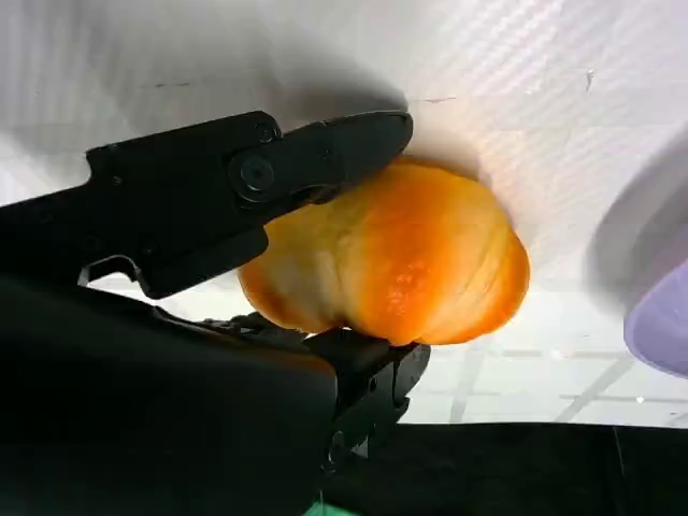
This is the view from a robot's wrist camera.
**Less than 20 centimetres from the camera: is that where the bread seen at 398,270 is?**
yes

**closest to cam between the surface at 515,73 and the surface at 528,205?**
surface at 515,73

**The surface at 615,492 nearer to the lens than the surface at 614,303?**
no

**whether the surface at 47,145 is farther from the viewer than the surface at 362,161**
yes

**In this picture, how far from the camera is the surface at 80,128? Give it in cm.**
13.0

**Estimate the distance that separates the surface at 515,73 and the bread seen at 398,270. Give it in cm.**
5.6

